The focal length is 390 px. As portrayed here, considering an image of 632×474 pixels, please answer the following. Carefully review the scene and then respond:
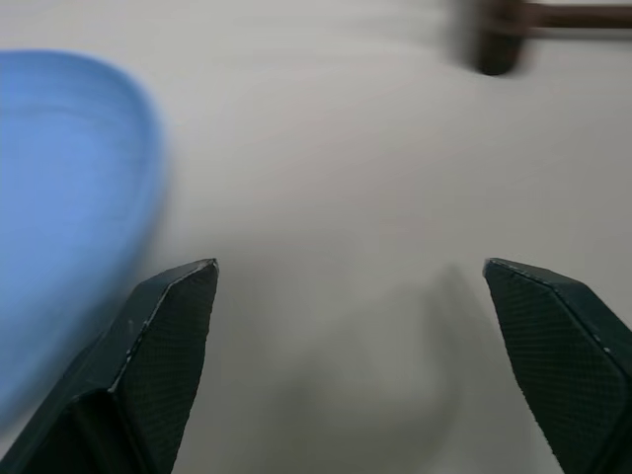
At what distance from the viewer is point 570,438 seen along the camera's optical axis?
6.8 cm

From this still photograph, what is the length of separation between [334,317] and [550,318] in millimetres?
56

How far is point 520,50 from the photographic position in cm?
17.3

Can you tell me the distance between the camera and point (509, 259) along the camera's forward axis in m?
0.12

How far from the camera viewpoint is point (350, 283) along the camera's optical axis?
0.12 metres

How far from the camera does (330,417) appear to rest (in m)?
0.10

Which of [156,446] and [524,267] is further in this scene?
[524,267]

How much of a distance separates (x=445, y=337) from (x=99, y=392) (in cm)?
8.5

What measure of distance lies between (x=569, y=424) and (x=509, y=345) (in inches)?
0.90

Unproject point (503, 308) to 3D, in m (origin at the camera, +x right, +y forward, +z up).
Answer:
(0.045, 0.093, -0.017)

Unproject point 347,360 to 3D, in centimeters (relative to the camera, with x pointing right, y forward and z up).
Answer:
(0.8, 10.6, -3.3)

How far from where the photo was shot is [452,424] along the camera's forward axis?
93mm

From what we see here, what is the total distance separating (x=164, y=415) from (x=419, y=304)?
7.4 centimetres

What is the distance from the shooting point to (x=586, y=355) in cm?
6.4

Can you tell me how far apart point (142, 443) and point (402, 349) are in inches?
2.71

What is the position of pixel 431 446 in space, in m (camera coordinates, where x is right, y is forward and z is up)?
(0.027, 0.090, -0.049)

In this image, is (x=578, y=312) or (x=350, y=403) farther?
(x=350, y=403)

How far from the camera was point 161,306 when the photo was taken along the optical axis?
0.226ft

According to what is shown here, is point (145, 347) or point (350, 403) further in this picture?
point (350, 403)

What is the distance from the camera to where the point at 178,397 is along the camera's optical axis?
74 mm
